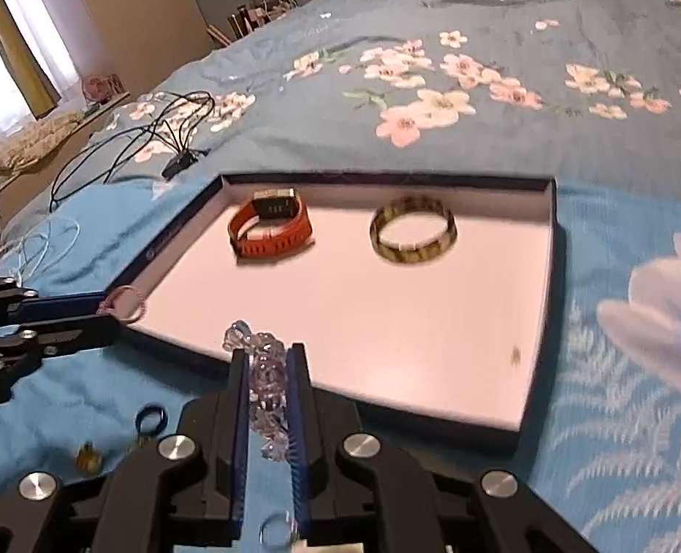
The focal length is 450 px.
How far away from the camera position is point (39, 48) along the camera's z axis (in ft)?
6.519

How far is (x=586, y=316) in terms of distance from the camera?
0.231 meters

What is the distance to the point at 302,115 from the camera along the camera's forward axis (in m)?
0.646

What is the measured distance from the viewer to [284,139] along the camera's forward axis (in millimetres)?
621

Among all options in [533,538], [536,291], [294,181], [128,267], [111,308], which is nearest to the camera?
[533,538]

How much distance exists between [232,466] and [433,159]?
0.490 metres

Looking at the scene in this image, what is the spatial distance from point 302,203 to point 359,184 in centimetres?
4.8

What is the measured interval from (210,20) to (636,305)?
3179mm

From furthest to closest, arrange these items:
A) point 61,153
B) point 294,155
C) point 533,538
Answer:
1. point 61,153
2. point 294,155
3. point 533,538

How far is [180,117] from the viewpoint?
1019 mm

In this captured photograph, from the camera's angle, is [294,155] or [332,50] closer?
[294,155]

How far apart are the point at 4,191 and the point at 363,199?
2.166 metres

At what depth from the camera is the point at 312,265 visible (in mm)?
323

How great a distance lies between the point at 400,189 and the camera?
1.112ft

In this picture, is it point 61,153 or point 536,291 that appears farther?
point 61,153

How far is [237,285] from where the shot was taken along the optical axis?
0.327m

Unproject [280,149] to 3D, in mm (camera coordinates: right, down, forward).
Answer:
(-83, -179, 613)

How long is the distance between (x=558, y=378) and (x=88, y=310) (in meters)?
0.256

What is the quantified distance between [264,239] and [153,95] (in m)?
1.202

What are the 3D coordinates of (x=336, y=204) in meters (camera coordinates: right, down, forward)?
(-0.003, -0.059, 0.368)

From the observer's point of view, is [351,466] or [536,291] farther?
[536,291]

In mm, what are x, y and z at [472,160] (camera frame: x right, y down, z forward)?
(157, -132, 496)

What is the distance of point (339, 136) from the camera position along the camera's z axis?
22.95 inches
